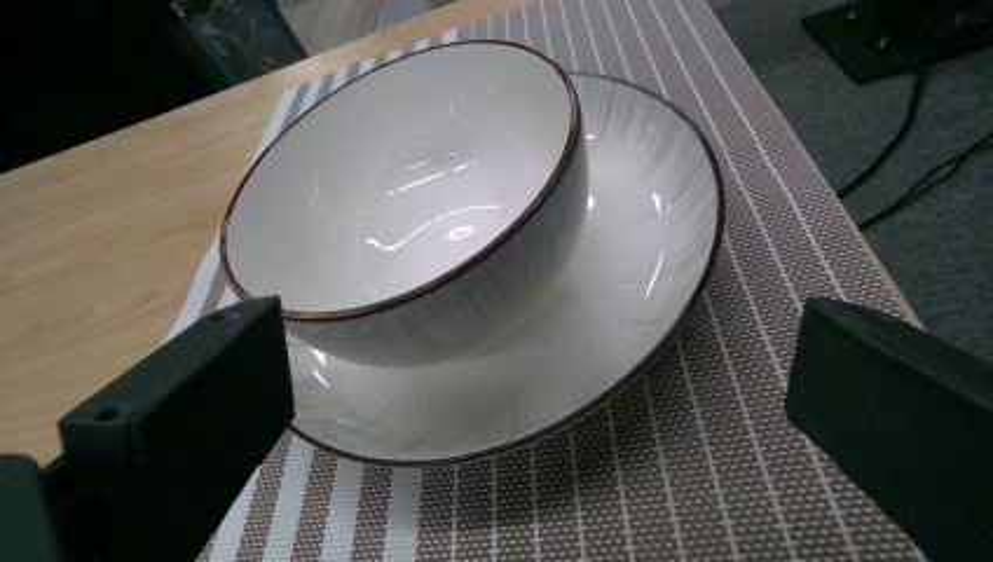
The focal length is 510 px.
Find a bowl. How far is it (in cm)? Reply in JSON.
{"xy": [408, 207], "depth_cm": 20.0}
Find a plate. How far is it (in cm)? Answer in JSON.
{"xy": [446, 413], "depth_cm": 17.0}
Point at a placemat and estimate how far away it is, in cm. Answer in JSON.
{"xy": [685, 476], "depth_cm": 14.2}
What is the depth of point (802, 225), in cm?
17.7
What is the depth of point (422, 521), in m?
0.159
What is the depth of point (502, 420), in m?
0.157
